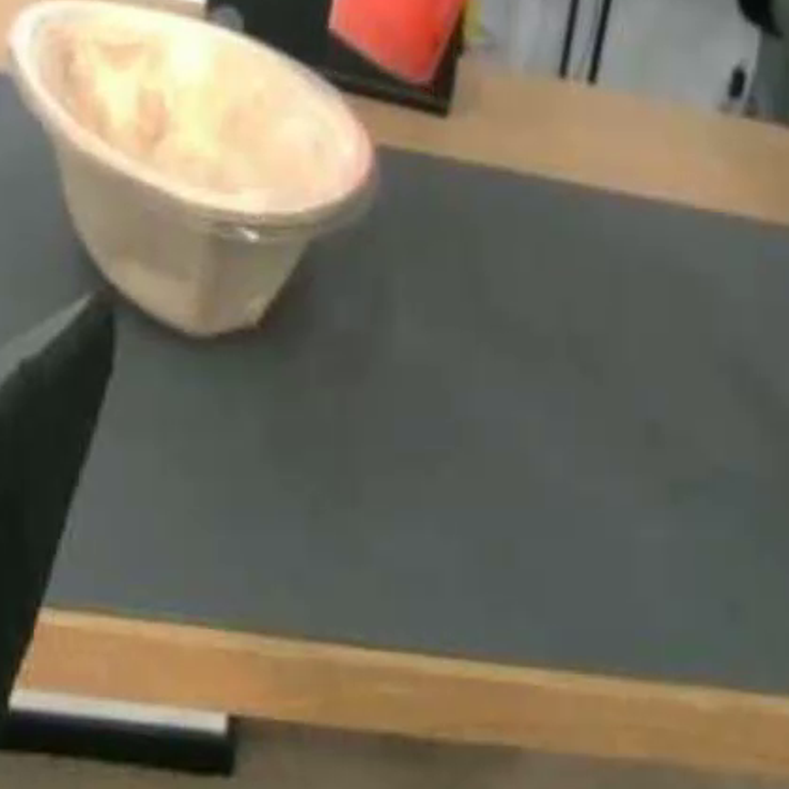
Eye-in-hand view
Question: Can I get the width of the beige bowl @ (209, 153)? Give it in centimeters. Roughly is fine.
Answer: My estimate is 17 cm.

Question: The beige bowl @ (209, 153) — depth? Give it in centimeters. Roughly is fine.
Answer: It's roughly 47 cm from the lens.

